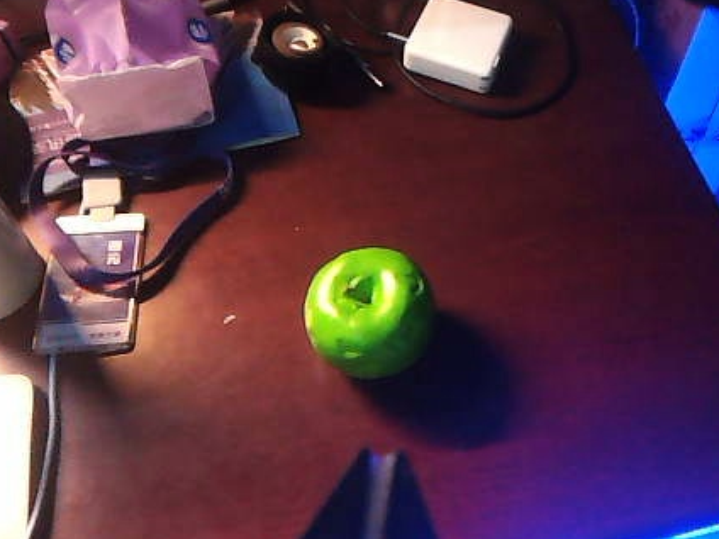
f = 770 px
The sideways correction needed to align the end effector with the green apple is 4.8 centimeters left.
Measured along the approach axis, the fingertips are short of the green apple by 30.2 centimeters.
